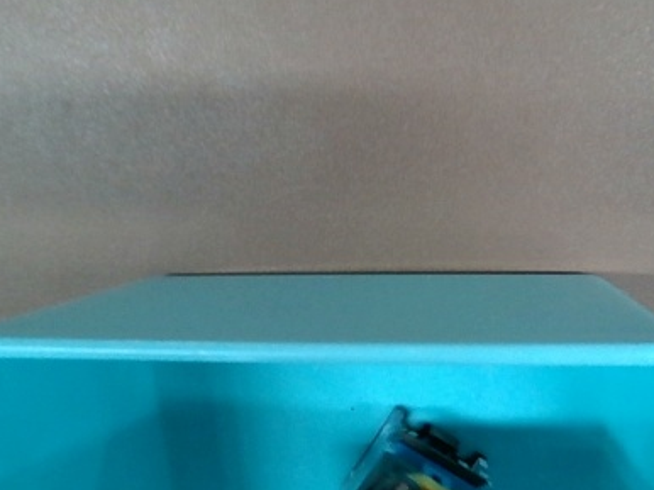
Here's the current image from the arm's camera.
**What's the camera's distance to the spot at pixel x=9, y=283 (centimeters)? Tell me briefly.**
19.8 centimeters or so.

**Which object, the spot at pixel x=609, y=217 or the spot at pixel x=310, y=367, has more distance to the camera? Answer in a sentence.**
The farther one is the spot at pixel x=310, y=367.

**What distance is the spot at pixel x=605, y=251 from the camera at (centimeters)? Tell me briefly.**
Looks like 15.7 centimeters.

